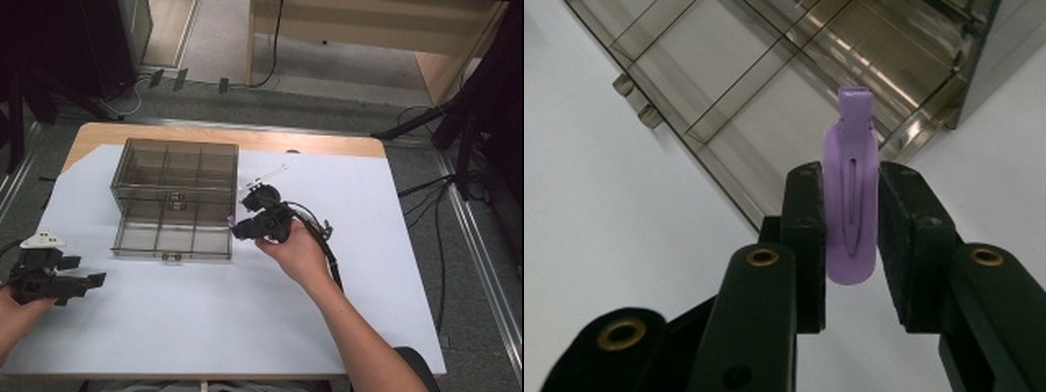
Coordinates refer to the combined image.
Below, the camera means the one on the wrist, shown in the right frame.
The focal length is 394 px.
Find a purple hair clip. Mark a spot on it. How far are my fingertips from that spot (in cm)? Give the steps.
Where the fingertips would meet: at (850, 198), depth: about 11.2 cm
Purple hair clip: at (849, 202), depth: about 9.2 cm
Ahead = object depth - fingertip depth = 9.2 - 11.2 = -2.0 cm
Right of the fingertips: about -0.2 cm
Down from the fingertips: about 0.0 cm
Total distance = sqrt(ahead^2 + right^2 + down^2) = sqrt((-2.0)^2 + (-0.2)^2 + 0.0^2) = 2.0 cm
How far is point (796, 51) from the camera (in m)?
0.20
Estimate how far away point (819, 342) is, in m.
0.16
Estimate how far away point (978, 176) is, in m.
0.17
